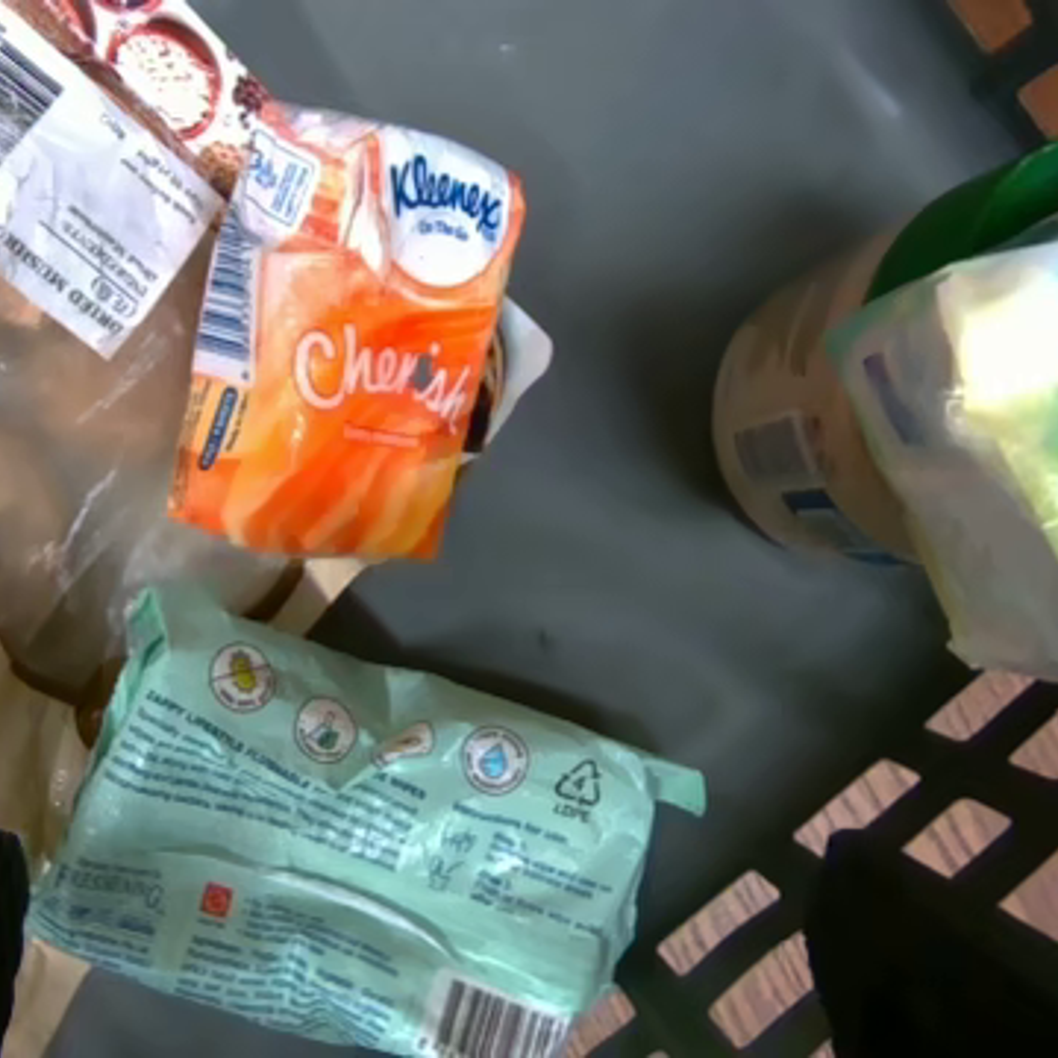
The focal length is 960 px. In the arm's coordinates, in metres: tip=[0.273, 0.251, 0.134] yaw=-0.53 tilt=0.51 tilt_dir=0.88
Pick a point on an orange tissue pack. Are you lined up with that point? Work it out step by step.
Orange tissue pack: pixel (348, 354)
Where the gripper would land: (359, 731)
Error right in the image ≈ -0.004 m
Error up in the image ≈ 0.066 m
Image right, in the arm's axes = (cos(yaw), sin(yaw)) = (cos(-0.53), sin(-0.53)) = (0.863, -0.506)
Image up, in the arm's axes = (-sin(yaw), cos(yaw)) = (0.506, 0.863)
Move = error right · image right + error up · image up = -0.004 · (0.863, -0.506) + 0.066 · (0.506, 0.863) = (0.030, 0.059) m
Goal = tip + move = (0.273, 0.251) + (0.030, 0.059) = (0.303, 0.310) m
Length of the move = √(0.030² + 0.059²) = 0.066 m
Lined up (within 0.02 m)? 0.066 ≥ 0.02, so no
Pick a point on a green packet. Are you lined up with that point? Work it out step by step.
Green packet: pixel (348, 839)
Where the gripper would land: (359, 731)
Error right in the image ≈ -0.001 m
Error up in the image ≈ -0.019 m
Image right, in the arm's axes = (cos(yaw), sin(yaw)) = (cos(-0.53), sin(-0.53)) = (0.863, -0.506)
Image up, in the arm's axes = (-sin(yaw), cos(yaw)) = (0.506, 0.863)
Move = error right · image right + error up · image up = -0.001 · (0.863, -0.506) + (-0.019) · (0.506, 0.863) = (-0.010, -0.016) m
Goal = tip + move = (0.273, 0.251) + (-0.010, -0.016) = (0.263, 0.235) m
Length of the move = √((-0.010)² + (-0.016)²) = 0.019 m
Lined up (within 0.02 m)? 0.019 < 0.02, so yes
